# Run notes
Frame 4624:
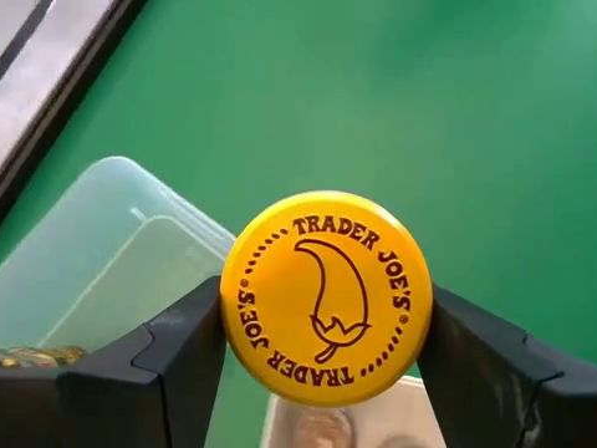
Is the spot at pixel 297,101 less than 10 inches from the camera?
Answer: Nope
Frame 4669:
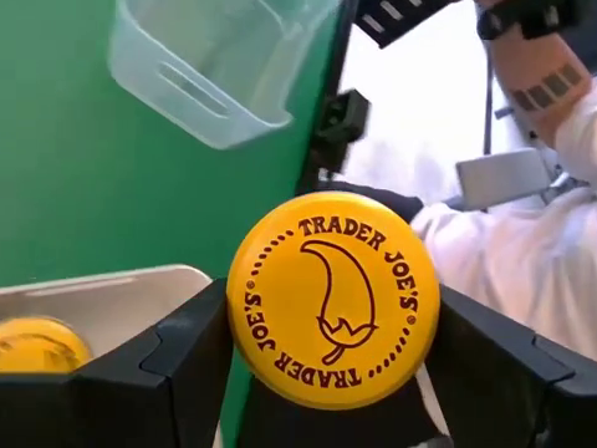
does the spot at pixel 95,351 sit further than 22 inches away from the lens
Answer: Nope
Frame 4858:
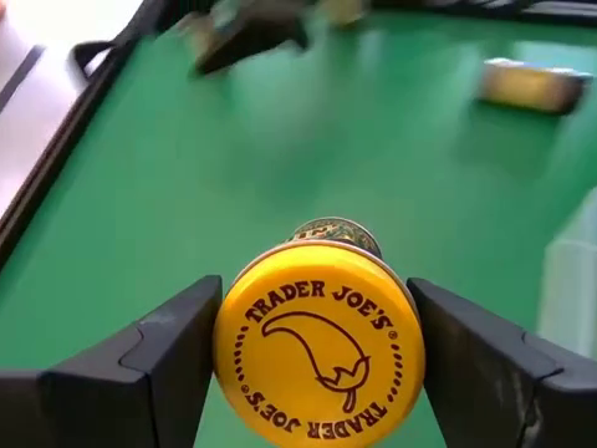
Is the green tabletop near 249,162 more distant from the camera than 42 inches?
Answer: Nope
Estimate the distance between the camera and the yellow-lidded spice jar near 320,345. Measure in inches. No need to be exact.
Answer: 4
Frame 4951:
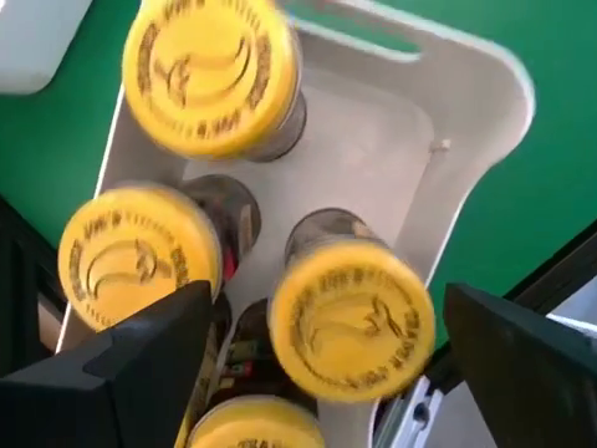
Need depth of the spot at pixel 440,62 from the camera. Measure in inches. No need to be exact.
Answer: 6
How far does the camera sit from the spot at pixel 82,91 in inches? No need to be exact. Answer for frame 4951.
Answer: 9
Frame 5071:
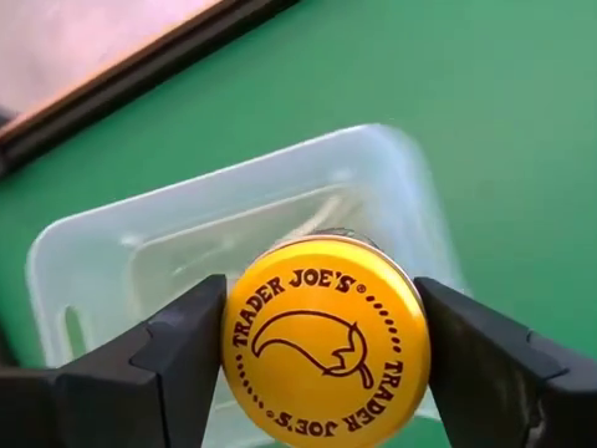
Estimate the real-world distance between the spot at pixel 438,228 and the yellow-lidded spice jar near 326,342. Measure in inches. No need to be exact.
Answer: 8
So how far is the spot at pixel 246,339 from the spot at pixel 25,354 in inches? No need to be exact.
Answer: 10
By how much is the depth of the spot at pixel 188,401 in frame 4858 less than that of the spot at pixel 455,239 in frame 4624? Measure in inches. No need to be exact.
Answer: 9
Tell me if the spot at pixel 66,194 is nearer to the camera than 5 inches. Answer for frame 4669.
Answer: Nope
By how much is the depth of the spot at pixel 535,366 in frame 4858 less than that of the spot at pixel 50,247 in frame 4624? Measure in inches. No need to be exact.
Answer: 8
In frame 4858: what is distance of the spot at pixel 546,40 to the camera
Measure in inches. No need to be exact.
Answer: 21
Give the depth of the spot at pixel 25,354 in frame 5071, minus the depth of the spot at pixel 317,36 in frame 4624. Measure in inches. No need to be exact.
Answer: -4
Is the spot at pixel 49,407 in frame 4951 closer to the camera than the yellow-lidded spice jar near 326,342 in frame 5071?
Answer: Yep
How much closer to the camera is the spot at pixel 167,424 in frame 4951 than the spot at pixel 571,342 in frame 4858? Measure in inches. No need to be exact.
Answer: 11
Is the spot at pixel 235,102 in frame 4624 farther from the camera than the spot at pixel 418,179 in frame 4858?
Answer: Nope
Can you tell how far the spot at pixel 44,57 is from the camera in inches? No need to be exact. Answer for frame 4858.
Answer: 71
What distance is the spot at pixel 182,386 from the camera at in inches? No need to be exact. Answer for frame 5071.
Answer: 3
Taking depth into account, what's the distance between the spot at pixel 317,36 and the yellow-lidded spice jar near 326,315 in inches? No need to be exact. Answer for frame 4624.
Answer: 14
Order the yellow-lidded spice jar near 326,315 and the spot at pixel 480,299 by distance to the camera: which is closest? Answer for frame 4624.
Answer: yellow-lidded spice jar near 326,315
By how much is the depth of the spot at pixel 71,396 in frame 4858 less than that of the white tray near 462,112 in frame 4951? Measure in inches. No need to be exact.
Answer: 5
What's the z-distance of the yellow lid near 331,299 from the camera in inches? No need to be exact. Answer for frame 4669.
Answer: 3
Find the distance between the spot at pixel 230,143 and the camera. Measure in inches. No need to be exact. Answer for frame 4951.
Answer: 4
